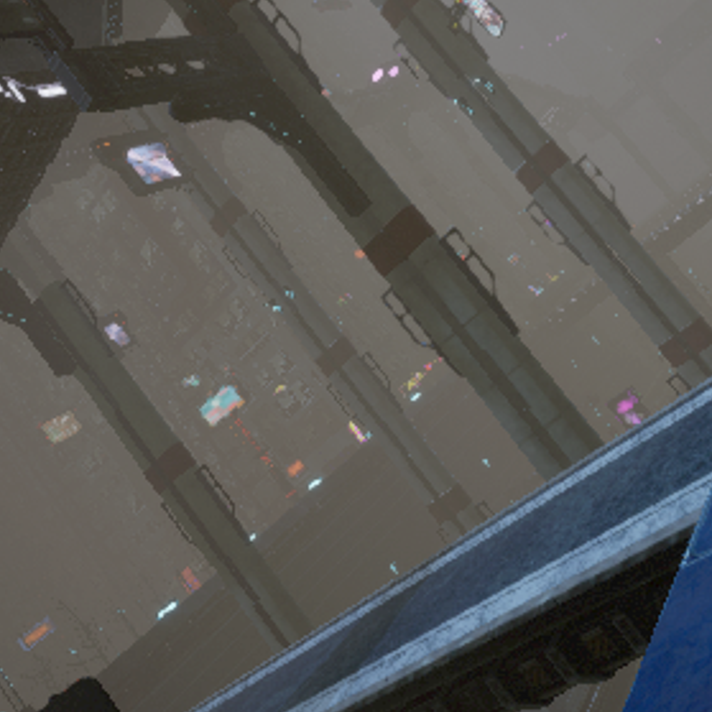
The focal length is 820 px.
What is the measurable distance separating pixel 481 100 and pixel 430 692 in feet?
75.4

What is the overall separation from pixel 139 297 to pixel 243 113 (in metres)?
60.7

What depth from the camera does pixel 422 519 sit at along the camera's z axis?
56934 millimetres

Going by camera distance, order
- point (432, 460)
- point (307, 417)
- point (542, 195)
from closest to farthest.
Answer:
point (542, 195), point (432, 460), point (307, 417)

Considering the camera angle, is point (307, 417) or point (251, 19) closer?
point (251, 19)

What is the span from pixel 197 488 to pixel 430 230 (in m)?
15.8

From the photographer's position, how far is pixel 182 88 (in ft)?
70.0

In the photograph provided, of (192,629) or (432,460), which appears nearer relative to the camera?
(432,460)

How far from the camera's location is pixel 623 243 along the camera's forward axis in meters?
30.5

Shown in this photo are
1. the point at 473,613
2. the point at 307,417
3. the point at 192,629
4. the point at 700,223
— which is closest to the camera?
the point at 473,613

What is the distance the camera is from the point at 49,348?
3483cm

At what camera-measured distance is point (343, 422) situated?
72.1 m

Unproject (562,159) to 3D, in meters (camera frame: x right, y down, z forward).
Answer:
(8.13, -7.72, 30.63)

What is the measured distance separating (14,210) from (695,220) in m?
50.6

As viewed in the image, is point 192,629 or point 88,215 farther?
point 88,215

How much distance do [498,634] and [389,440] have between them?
30739 mm

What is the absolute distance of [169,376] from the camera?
3250 inches

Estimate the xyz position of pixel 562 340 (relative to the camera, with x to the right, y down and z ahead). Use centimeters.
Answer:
(1948, -155, 7568)

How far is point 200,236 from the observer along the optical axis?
241 ft

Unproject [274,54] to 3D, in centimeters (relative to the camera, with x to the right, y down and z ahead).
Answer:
(-238, -883, 2339)

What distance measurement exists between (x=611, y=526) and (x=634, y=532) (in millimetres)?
850

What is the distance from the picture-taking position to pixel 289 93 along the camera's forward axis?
23584 millimetres

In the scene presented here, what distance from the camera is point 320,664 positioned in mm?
18209
